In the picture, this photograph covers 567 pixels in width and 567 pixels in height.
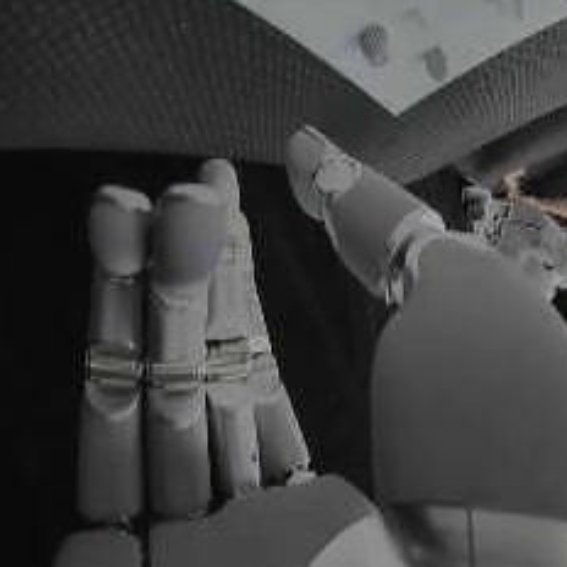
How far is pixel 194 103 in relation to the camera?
249mm

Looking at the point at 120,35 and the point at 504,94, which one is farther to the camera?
the point at 504,94

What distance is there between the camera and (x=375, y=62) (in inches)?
8.73

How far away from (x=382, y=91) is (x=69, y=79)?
0.932 ft

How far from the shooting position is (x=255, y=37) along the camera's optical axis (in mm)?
203

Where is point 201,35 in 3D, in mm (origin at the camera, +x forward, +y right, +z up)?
(185, -54, 125)

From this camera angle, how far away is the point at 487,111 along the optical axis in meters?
0.45

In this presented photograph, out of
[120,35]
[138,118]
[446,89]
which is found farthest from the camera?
[446,89]

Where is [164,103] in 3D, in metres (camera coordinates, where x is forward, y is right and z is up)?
(0.234, -0.093, 0.111)

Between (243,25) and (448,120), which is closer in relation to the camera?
(243,25)

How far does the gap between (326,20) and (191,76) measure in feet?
0.33

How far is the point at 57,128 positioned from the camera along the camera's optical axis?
201 millimetres

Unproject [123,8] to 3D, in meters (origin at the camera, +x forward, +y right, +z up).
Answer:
(0.144, -0.088, 0.117)

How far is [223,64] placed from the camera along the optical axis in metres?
0.22

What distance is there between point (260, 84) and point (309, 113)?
8.4 centimetres

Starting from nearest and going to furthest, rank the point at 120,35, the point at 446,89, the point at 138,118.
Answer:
1. the point at 120,35
2. the point at 138,118
3. the point at 446,89

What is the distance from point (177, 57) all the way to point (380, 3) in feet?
0.46

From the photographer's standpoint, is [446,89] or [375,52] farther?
[446,89]

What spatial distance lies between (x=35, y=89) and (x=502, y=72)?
0.48 meters

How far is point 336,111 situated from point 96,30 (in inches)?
9.93

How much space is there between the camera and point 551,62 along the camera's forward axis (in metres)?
0.32

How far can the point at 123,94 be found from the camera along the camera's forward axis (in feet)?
0.67

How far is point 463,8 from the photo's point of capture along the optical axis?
8.18 inches
